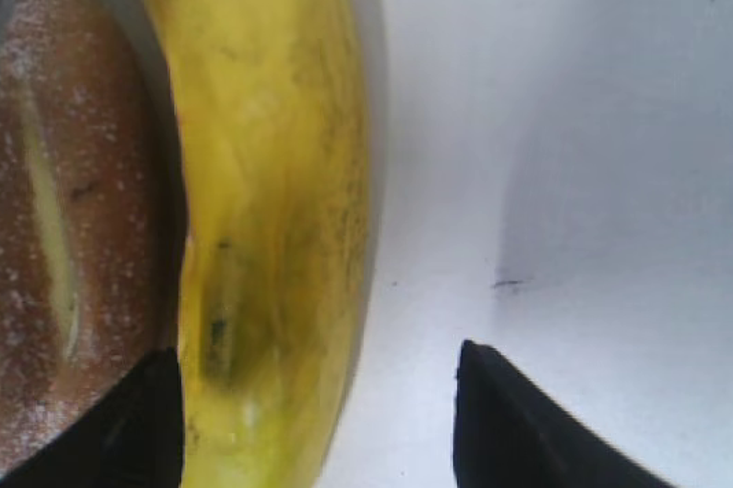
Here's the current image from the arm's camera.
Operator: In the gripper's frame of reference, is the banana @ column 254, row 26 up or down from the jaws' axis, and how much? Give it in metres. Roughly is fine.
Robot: 0.06 up
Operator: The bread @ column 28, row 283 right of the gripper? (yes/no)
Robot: No.
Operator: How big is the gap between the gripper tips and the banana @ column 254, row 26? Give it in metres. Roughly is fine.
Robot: 0.07
